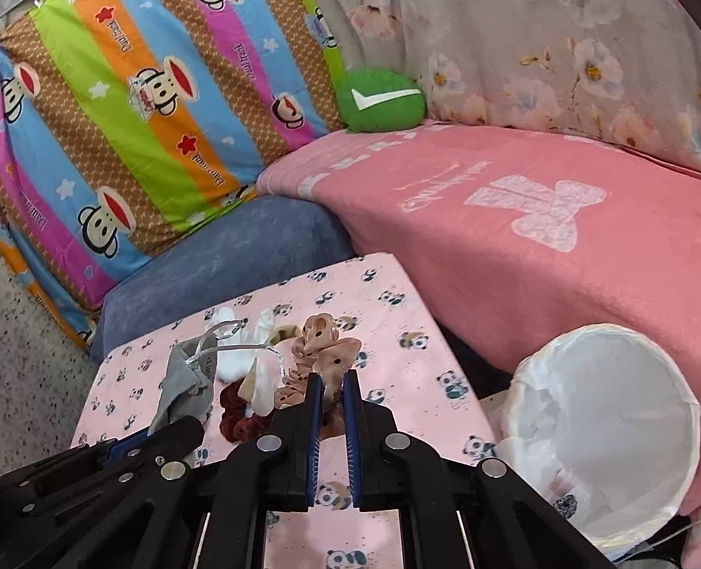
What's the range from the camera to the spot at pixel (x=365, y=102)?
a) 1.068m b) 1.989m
a
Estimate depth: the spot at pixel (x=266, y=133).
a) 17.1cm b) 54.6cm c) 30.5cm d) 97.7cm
d
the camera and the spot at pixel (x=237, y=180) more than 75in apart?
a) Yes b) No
b
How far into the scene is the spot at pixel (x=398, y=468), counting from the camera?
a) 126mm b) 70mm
b
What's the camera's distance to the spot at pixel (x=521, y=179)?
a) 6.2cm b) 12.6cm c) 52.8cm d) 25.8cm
c
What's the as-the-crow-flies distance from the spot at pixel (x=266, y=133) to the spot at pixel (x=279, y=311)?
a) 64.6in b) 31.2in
b
